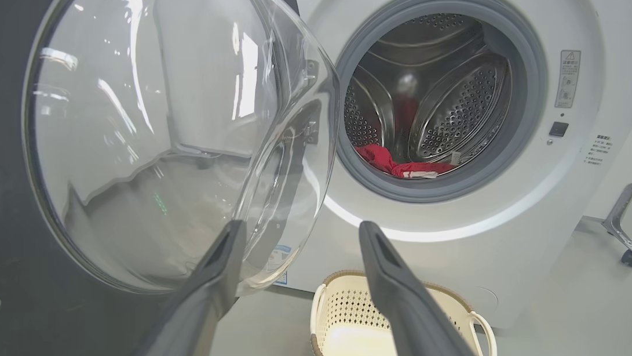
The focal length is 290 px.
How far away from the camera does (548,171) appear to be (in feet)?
1.45

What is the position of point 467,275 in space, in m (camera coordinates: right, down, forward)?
(0.287, 0.185, 0.537)

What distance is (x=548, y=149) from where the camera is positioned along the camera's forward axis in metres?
0.43

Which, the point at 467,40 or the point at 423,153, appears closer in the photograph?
the point at 467,40

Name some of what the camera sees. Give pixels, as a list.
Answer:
- caster (629,258)

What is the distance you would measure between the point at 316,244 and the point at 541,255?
15.82 inches

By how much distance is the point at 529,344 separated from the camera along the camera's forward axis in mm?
591

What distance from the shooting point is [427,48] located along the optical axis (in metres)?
0.64

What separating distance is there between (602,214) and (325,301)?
3.601 ft

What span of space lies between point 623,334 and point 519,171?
1.904 ft

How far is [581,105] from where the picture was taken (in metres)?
0.39

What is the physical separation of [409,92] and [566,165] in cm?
40.0

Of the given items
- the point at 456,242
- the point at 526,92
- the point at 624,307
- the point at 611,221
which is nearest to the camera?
the point at 526,92

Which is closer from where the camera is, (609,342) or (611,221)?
(609,342)

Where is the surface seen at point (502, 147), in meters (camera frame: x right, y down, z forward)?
(0.293, -0.047, 0.446)

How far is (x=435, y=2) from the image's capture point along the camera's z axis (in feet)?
1.23

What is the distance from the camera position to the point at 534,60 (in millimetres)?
377

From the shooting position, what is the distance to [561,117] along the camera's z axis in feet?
1.33
